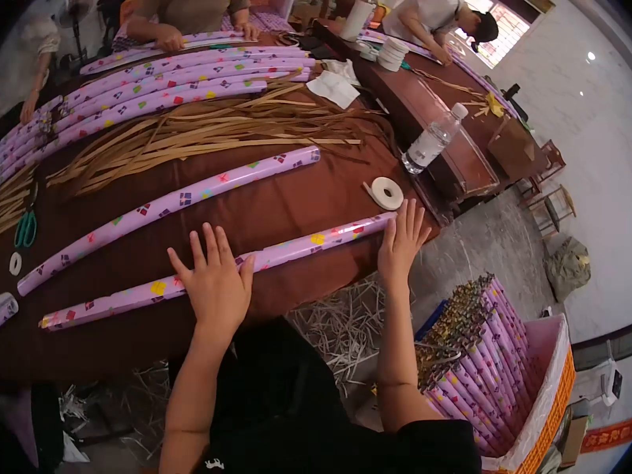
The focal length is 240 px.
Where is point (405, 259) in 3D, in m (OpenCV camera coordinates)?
(0.156, 0.040, 0.402)

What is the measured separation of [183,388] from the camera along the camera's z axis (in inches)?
9.78

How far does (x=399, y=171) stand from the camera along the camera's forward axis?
21.63 inches

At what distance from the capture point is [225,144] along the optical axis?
0.437 metres

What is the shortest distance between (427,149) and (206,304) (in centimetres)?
54.1

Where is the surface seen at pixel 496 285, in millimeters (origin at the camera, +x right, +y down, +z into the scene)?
(718, 195, 759)

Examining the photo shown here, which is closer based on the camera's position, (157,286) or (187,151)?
(157,286)

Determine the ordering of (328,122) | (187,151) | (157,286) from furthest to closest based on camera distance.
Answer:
(328,122) → (187,151) → (157,286)

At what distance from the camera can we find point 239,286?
313 millimetres

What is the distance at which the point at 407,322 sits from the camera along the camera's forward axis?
386 mm

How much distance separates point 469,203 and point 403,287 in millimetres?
1267

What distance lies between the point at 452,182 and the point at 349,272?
41.2 cm

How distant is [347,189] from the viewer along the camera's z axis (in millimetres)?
483

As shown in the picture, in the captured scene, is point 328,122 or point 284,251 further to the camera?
point 328,122

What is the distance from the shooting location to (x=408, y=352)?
37.0 centimetres

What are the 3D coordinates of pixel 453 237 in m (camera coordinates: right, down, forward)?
(1.046, 0.001, 1.632)

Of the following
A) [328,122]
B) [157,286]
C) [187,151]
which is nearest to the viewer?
[157,286]

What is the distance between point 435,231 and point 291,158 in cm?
36.9

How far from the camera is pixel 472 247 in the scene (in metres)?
1.658

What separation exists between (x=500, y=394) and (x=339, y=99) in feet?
3.416

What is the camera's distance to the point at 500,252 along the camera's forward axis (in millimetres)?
1791

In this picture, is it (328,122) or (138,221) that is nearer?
(138,221)

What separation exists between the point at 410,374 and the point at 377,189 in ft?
1.233
